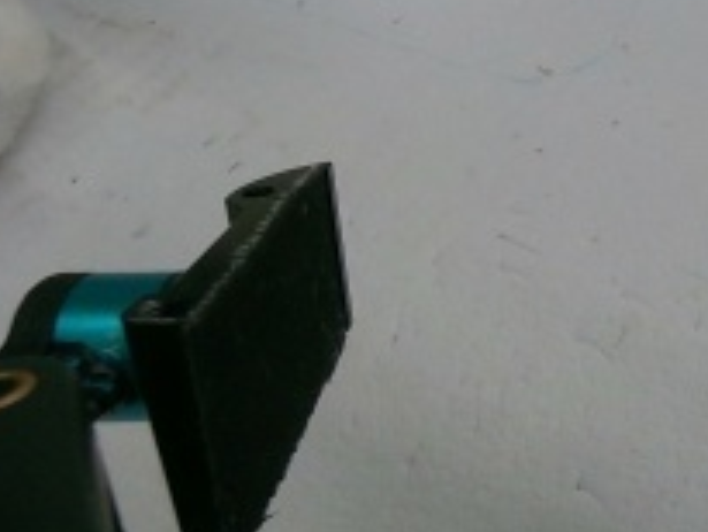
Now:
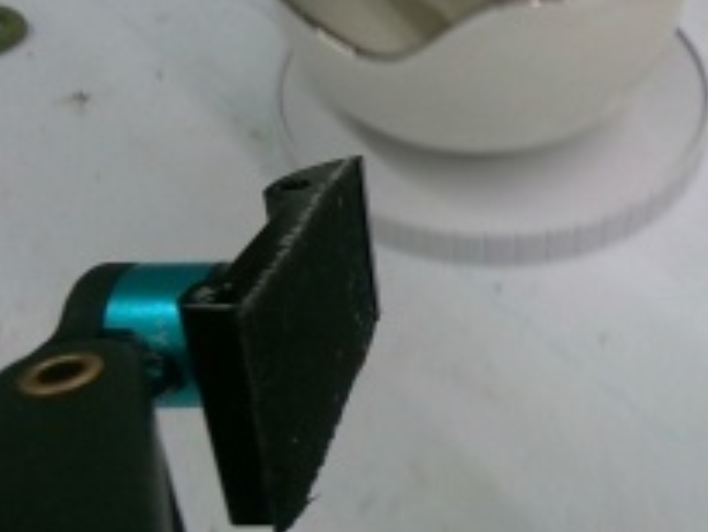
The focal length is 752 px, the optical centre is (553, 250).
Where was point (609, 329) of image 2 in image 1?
[400, 15]
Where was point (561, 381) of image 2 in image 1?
[364, 49]
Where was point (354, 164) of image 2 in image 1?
on the gripper
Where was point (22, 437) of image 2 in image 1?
on the gripper
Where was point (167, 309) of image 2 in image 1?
on the gripper
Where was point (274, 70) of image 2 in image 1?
out of view
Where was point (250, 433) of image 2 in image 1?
on the gripper
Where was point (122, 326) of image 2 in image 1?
on the gripper
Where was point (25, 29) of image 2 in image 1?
out of view
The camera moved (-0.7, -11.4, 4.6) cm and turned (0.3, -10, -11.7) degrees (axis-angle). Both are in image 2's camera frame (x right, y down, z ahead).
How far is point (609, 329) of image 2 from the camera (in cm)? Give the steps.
Match in image 1: (400, 15)
Lens distortion: small
Without the rotation = (400, 15) rotated by (-0.3, 10, 11.7) degrees = (582, 10)
Shift in y = 10 − 329 = -319 px
Pixels from centre = 10 − 250 = -240 px
Depth = (focal length × move down − pixels from centre × move ahead) / shift = (752 × (-11.4) − (-240) × 4.6) / (-319) = (-8572.8 − (-1104)) / (-319) = -7468.8 / (-319) = 23.4 cm
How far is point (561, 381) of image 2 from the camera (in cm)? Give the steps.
Match in image 1: (364, 49)
Lens distortion: small
Without the rotation = (364, 49) rotated by (-0.3, 10, 11.7) degrees = (541, 38)
Shift in y = 38 − 381 = -343 px
Pixels from centre = 38 − 250 = -212 px
Depth = (focal length × move down − pixels from centre × move ahead) / shift = (752 × (-11.4) − (-212) × 4.6) / (-343) = (-8572.8 − (-975.2)) / (-343) = -7597.6 / (-343) = 22.2 cm
